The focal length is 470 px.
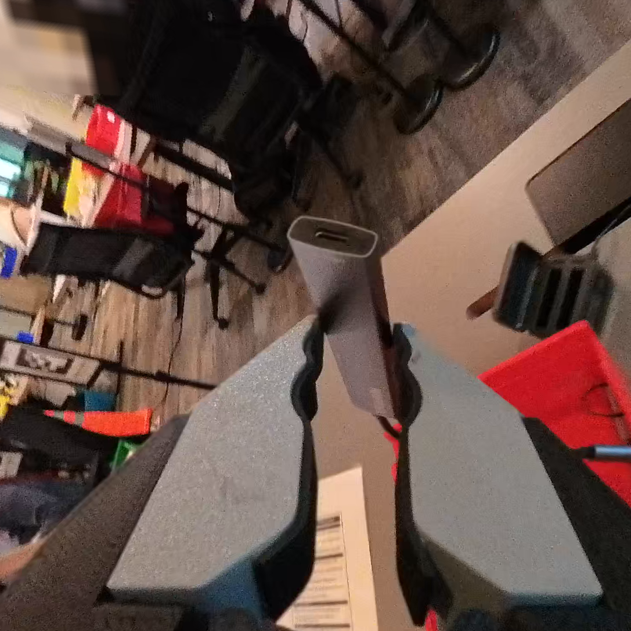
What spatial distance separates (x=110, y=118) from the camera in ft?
8.910

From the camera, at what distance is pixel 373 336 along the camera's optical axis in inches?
5.17

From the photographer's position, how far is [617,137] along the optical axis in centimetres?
45.6

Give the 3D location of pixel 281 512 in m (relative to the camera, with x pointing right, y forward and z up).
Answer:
(-0.005, 0.072, -0.032)

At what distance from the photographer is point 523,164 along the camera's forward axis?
53.9 centimetres

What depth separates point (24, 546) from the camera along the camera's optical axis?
1493 mm

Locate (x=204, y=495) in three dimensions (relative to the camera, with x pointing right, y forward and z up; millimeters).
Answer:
(-18, 76, -30)

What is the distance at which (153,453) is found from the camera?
0.282 ft

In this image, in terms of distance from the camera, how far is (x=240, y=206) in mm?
2705

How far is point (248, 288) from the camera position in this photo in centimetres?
280.9

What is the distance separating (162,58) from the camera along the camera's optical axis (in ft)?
5.781

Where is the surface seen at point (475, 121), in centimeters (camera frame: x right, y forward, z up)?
(57.9, 171.3, 67.3)
